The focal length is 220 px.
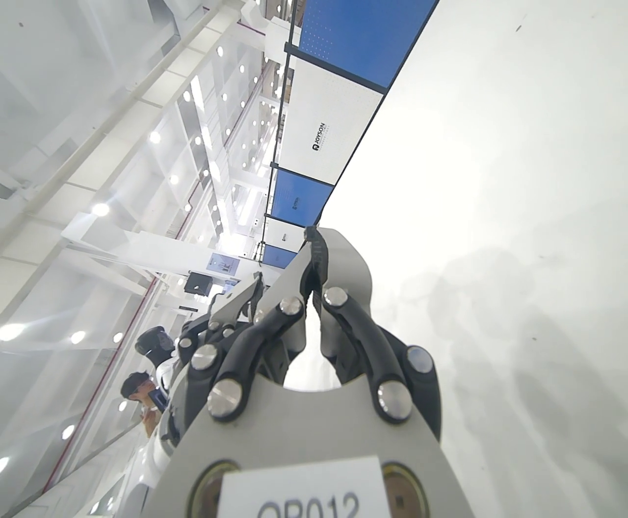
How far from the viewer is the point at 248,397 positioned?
6.2 cm

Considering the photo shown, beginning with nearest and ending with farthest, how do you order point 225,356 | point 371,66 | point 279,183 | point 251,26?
1. point 225,356
2. point 371,66
3. point 279,183
4. point 251,26

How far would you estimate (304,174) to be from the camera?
9.111 feet

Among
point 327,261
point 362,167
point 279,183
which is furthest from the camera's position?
point 279,183

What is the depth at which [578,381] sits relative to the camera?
0.241ft

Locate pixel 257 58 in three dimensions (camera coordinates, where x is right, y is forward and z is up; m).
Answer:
(-1.836, 5.633, 4.773)

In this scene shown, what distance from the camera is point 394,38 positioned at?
5.435 ft

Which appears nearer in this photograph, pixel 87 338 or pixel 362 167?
pixel 362 167

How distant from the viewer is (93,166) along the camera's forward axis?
324.6cm

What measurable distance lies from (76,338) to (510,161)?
5.852 m

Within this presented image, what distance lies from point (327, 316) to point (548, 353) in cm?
8.5

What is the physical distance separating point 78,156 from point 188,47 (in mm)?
2760

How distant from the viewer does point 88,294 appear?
12.168ft

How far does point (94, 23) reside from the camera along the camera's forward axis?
9.991 ft

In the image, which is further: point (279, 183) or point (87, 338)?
point (87, 338)

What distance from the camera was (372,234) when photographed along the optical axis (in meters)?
0.283

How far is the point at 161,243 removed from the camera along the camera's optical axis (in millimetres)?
3695

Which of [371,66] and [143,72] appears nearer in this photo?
[371,66]

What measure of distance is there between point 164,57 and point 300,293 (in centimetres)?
582.4

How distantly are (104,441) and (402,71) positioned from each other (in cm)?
719.6

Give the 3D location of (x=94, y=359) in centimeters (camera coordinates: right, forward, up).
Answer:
(-434.0, 403.6, -215.9)

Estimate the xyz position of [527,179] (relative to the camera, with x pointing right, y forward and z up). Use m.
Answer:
(0.099, 0.109, 0.032)

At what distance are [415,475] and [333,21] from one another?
2.322 meters
